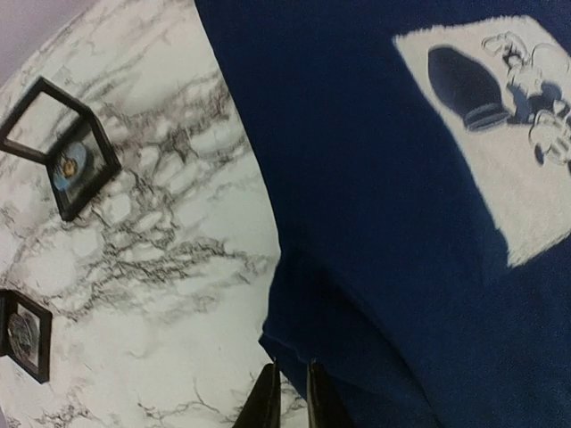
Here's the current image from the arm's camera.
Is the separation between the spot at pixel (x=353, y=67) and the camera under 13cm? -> No
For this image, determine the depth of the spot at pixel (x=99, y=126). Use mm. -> 211mm
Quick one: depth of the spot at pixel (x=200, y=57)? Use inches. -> 8.5in
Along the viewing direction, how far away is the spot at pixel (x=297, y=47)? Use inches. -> 7.9in
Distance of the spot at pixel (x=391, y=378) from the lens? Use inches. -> 5.7in
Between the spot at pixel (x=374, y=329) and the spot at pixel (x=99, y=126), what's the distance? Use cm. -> 25.6cm
